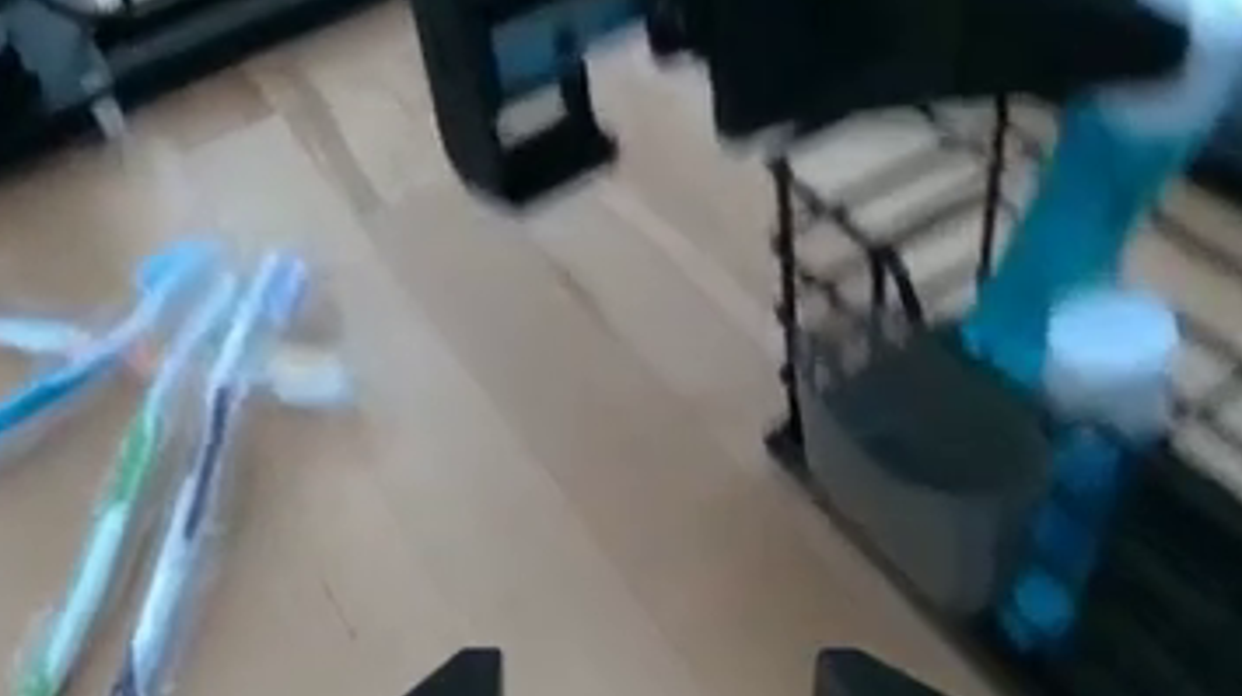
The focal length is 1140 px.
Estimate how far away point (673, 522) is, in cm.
32.6
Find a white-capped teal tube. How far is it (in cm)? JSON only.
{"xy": [1135, 127], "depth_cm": 18.3}
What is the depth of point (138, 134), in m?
0.528
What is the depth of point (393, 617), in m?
0.322
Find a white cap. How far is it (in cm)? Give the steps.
Pixel: (1110, 337)
Edge pixels: (1099, 422), (1122, 288)
Size in the image = √((1122 − 1099)² + (422 − 288)²) = 136 px
True size ≈ 2.6 cm
Depth = focal length × true size / size in the image = 1140 × 2.6 / 136 = 21.8 cm
